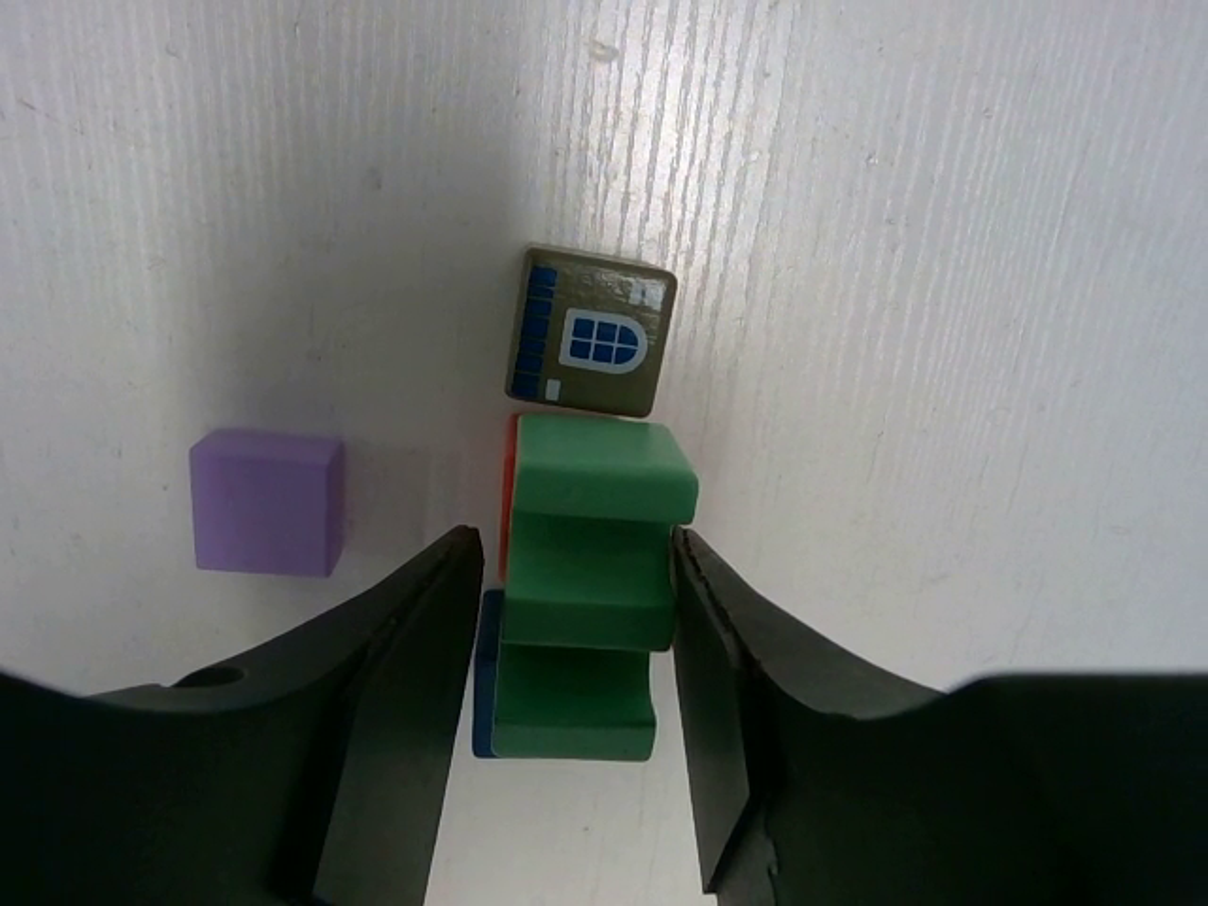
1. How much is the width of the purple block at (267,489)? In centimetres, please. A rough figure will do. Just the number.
3
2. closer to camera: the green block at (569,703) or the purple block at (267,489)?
green block
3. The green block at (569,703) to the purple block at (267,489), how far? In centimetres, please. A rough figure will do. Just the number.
8
